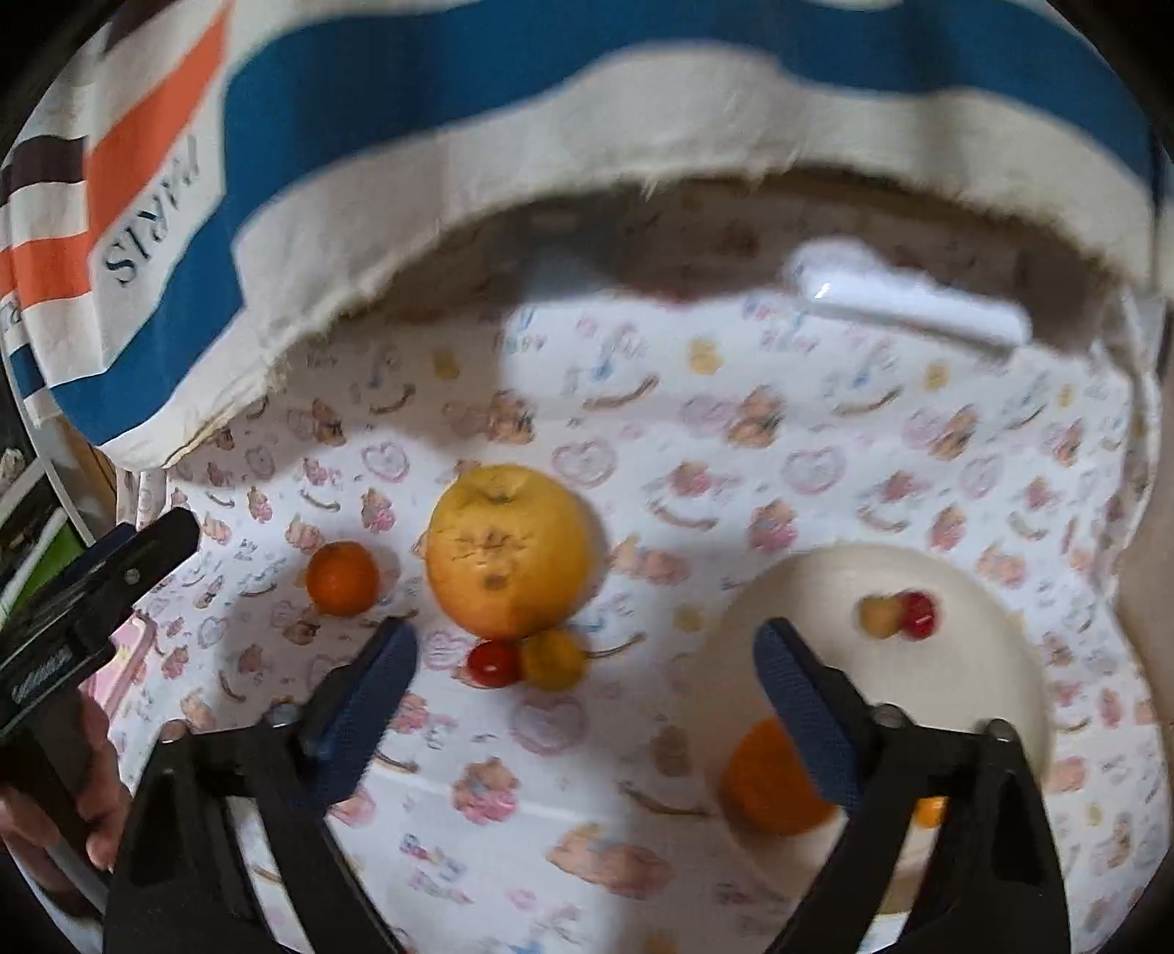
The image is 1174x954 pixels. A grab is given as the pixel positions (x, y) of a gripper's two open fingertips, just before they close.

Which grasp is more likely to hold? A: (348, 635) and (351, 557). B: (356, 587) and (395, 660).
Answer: A

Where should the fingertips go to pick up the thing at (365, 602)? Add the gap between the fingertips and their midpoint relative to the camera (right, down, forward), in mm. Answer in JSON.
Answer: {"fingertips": [[295, 615], [409, 569]], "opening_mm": 87, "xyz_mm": [-150, 62, 254]}

